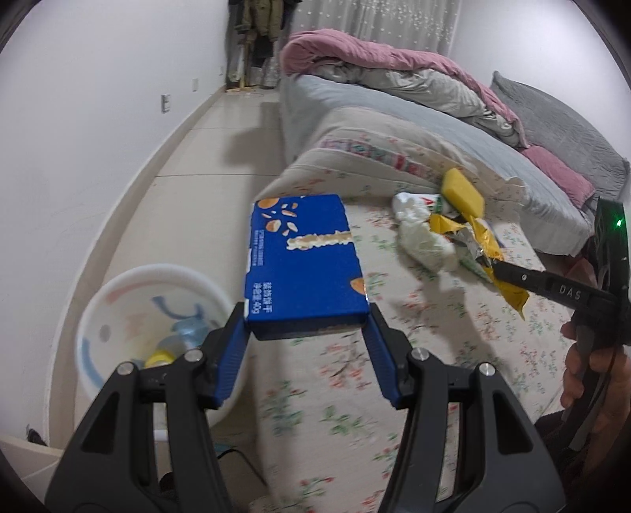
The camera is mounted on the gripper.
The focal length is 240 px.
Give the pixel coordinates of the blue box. x=305, y=266
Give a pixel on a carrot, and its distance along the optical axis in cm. This image doesn't seem to have a carrot in it.
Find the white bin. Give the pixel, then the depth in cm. x=130, y=315, 24.2cm
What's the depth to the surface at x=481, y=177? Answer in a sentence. From the viewpoint of this photo, the surface at x=481, y=177 is 36.8cm away.
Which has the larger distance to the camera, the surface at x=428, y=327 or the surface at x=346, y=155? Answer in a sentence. Of the surface at x=428, y=327 and the surface at x=346, y=155, the camera is farther from the surface at x=346, y=155.
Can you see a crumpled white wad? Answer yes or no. Yes.
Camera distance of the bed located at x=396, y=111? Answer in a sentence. Relative to the camera, the bed located at x=396, y=111 sits at a depth of 34.8cm.
